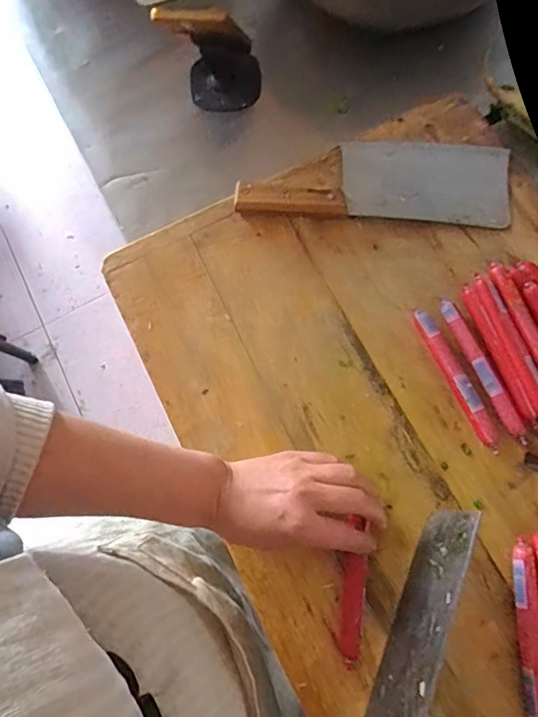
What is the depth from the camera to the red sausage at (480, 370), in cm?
45.1
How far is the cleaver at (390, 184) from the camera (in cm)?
52.1
